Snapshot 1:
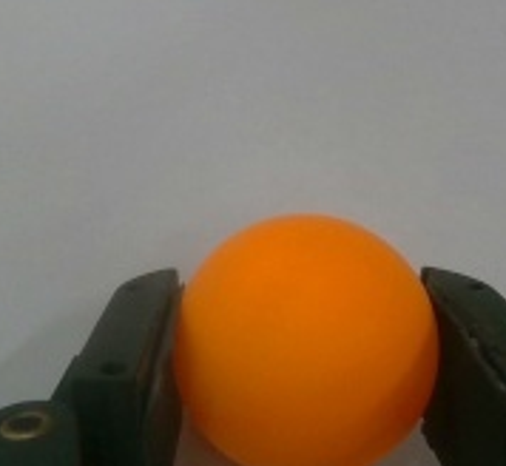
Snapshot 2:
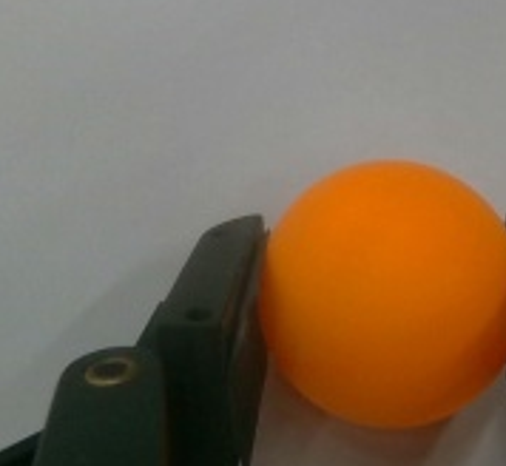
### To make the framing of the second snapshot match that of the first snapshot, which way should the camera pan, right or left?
right

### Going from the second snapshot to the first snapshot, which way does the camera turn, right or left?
right

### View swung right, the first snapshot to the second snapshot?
no

